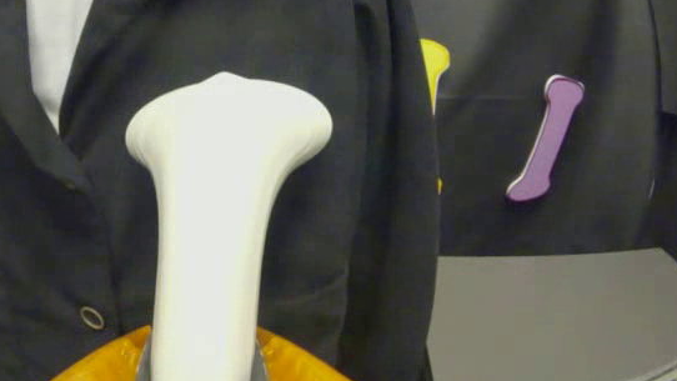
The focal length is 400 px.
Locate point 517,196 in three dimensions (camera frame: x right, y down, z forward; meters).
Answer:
(0.358, 0.018, 0.730)

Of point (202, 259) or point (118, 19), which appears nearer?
point (202, 259)

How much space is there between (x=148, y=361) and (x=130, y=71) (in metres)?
0.183

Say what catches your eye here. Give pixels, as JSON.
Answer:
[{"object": "grey cabinet", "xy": [557, 327]}]

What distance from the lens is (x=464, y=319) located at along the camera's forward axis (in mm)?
375

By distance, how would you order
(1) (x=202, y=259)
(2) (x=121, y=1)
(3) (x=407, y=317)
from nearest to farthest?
(1) (x=202, y=259)
(2) (x=121, y=1)
(3) (x=407, y=317)

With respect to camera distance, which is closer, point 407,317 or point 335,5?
point 335,5

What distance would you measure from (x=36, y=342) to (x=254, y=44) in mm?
299

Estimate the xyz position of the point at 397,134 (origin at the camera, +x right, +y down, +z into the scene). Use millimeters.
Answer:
(42, -43, 275)

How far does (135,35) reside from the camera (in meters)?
0.193

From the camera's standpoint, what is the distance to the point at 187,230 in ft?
0.400

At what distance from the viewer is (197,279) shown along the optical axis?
4.55 inches

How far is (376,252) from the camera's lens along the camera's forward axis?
295mm

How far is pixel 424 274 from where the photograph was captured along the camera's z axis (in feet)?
0.943

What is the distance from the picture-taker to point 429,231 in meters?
0.285

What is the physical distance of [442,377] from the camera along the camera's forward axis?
11.70 inches

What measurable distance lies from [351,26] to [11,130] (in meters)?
0.233

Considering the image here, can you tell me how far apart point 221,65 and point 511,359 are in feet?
1.194
